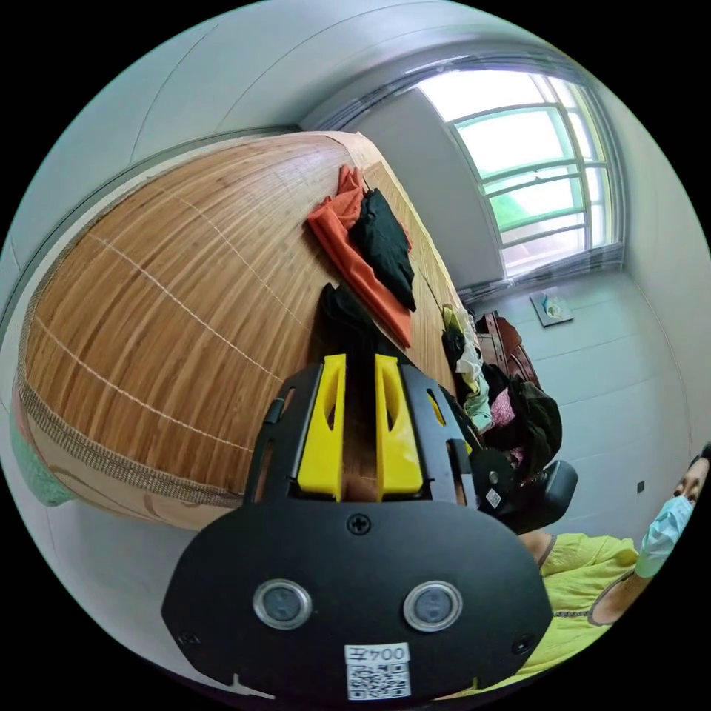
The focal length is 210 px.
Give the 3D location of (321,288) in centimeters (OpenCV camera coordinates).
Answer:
(-4.5, -9.4, 25.7)

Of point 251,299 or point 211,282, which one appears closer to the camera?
point 211,282

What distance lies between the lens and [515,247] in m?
1.85

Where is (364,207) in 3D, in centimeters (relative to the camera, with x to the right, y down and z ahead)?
(1.6, -30.6, 35.1)

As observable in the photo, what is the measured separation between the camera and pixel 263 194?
0.559 ft

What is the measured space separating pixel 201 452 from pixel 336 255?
0.923 feet

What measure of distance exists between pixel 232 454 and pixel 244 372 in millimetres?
63

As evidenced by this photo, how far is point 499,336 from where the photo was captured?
2.00m

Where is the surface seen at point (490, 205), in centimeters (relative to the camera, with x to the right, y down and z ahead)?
(133.1, -155.2, 147.1)

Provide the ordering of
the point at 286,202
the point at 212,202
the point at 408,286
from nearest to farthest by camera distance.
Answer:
the point at 212,202 < the point at 286,202 < the point at 408,286

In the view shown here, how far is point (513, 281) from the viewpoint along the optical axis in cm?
204.8

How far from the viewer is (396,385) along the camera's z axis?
9.9 cm

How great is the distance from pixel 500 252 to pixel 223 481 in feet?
9.15

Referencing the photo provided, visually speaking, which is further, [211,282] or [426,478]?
[211,282]

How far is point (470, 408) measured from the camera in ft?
2.79

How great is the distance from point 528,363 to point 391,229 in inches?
86.99

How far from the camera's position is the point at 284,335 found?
19.2cm

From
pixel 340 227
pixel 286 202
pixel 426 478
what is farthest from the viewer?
pixel 340 227

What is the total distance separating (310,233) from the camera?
9.68 inches

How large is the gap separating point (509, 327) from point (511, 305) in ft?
1.36

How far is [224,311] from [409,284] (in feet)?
1.41

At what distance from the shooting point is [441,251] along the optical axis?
200.9 cm

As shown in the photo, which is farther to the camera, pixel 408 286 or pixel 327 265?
pixel 408 286
